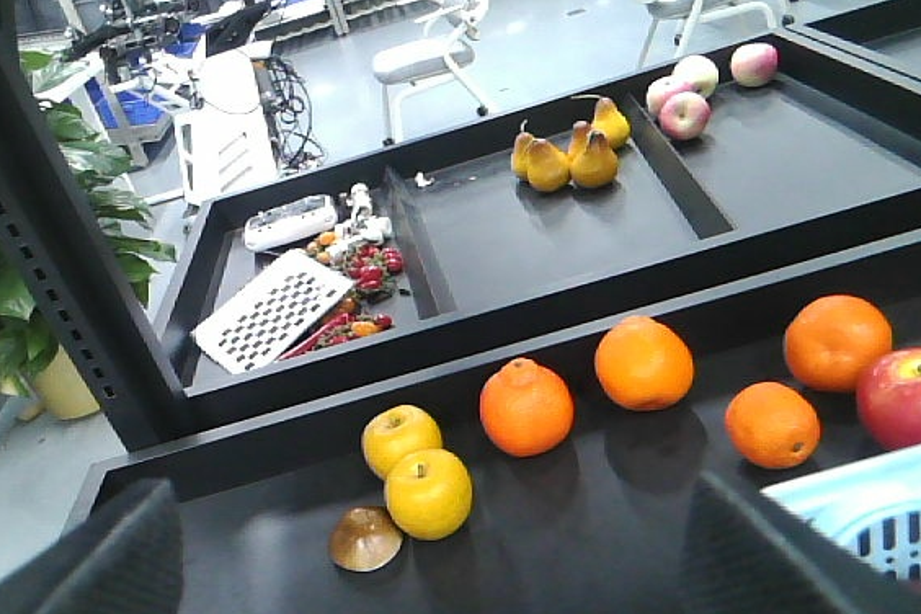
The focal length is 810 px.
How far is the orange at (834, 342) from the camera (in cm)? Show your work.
Real size ≈ 9.2 cm
Endpoints: (799, 381), (869, 304)
Apparent size = sqrt((869 - 799)^2 + (381 - 304)^2) = 104 px
Distance = focal length * real size / apparent size = 810 * 9.2 / 104 = 71.7 cm
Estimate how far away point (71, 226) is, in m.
0.79
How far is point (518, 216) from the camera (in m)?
1.30
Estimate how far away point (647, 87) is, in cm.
150.1
